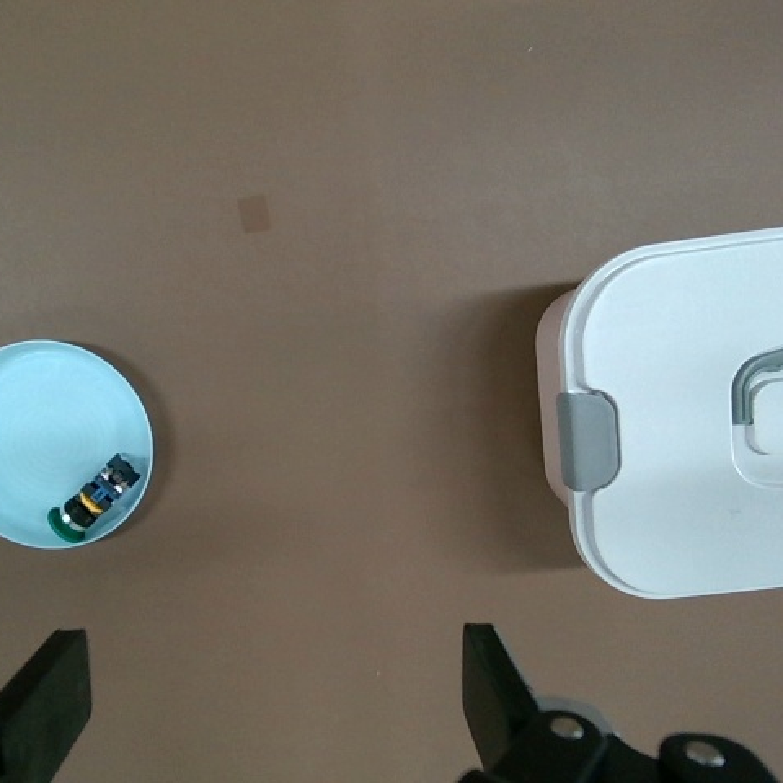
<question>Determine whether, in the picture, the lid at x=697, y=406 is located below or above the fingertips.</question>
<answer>Above</answer>
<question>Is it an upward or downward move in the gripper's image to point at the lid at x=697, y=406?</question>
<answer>Up</answer>
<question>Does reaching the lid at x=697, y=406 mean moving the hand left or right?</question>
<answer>Right</answer>
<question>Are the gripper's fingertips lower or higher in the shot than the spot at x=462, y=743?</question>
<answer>Higher</answer>
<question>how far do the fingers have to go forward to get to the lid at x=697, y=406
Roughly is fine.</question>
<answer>0.25 metres</answer>
